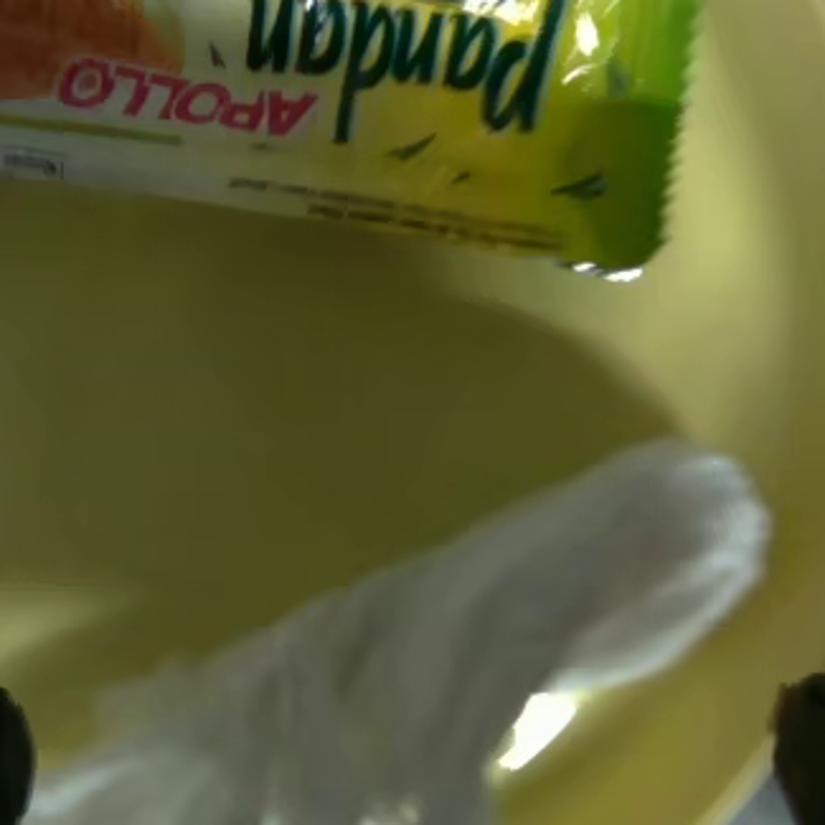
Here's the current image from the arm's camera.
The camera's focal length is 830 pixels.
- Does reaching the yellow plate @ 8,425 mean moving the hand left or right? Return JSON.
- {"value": "left"}
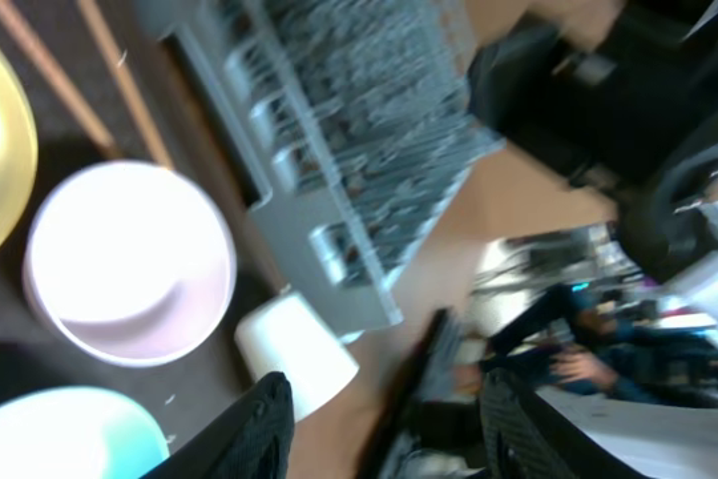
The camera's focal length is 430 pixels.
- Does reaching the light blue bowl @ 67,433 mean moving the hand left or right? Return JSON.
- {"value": "left"}
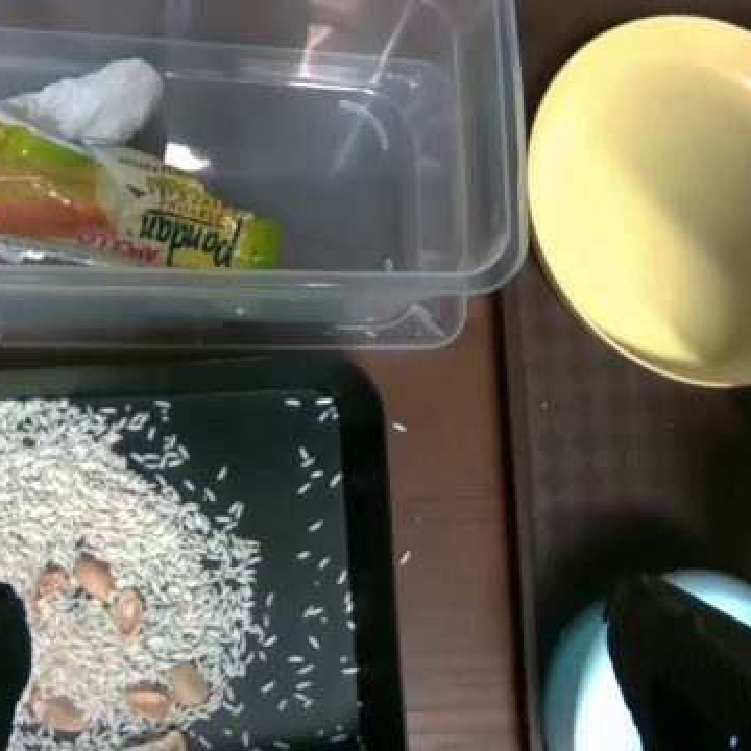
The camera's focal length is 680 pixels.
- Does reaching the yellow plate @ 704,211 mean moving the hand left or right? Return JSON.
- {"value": "right"}
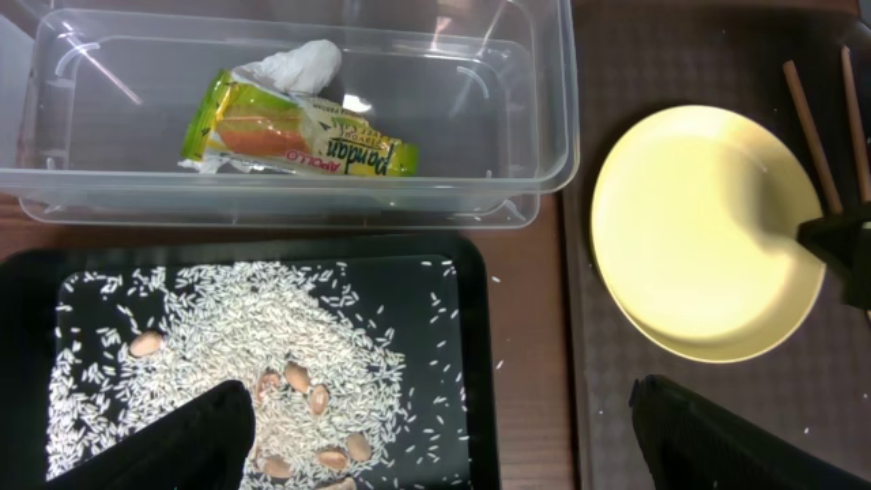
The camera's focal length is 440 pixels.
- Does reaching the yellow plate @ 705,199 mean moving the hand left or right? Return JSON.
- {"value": "right"}
